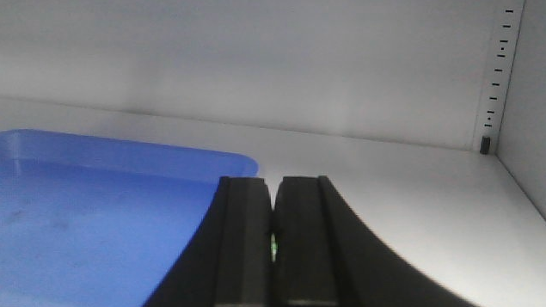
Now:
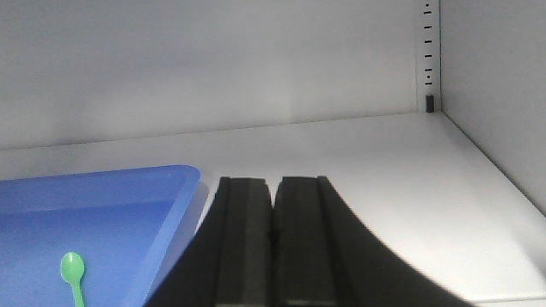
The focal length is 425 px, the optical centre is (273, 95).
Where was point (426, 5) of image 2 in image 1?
[501, 49]
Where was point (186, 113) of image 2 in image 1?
[243, 107]
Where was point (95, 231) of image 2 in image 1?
[154, 198]
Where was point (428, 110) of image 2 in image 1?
[482, 151]
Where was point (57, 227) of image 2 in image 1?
[120, 187]
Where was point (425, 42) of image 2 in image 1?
[492, 84]
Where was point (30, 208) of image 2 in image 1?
[97, 164]
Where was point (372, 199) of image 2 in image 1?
[416, 226]
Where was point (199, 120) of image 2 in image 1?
[255, 116]
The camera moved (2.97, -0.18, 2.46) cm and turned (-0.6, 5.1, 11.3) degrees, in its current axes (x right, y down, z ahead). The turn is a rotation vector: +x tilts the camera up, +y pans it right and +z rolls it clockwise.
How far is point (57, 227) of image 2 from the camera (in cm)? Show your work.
Same point in image 1: (120, 187)
Lens distortion: small
With the camera's turn undone = (120, 187) rotated by (0.6, -5.1, -11.3) degrees = (98, 218)
Disparity in x = 98 - 57 = 41 px
Pixels from centre = 98 - 273 = -175 px
Depth = (focal length * move right - pixels from centre * move ahead) / disparity = (425 * 2.97 - (-175) * 2.46) / 41 = (1262.25 - (-430.5)) / 41 = 1692.75 / 41 = 41.3 cm
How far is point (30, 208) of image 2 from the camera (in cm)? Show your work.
Same point in image 1: (97, 164)
Lens distortion: small
With the camera's turn undone = (97, 164) rotated by (0.6, -5.1, -11.3) degrees = (69, 200)
Disparity in x = 69 - 30 = 39 px
Pixels from centre = 69 - 273 = -204 px
Depth = (focal length * move right - pixels from centre * move ahead) / disparity = (425 * 2.97 - (-204) * 2.46) / 39 = (1262.25 - (-501.84)) / 39 = 1764.09 / 39 = 45.2 cm
